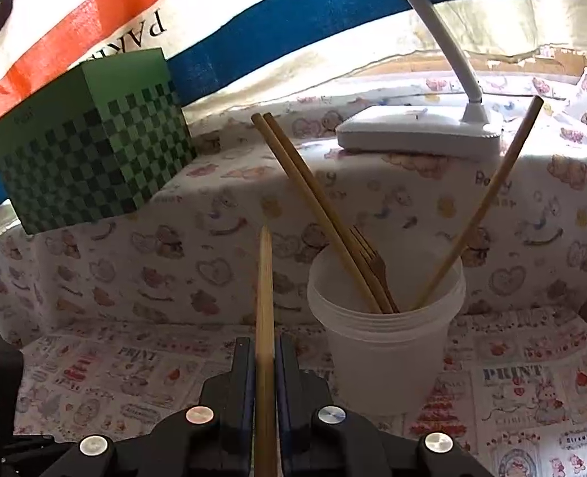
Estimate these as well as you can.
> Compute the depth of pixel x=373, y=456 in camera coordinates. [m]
approximately 0.060 m
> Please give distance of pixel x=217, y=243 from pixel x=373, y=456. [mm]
approximately 251 mm
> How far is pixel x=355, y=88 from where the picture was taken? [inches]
approximately 12.6 in
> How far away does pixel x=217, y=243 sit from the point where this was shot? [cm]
approximately 29.3 cm
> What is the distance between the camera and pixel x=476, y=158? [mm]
approximately 215 mm
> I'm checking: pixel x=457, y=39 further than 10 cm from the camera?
yep
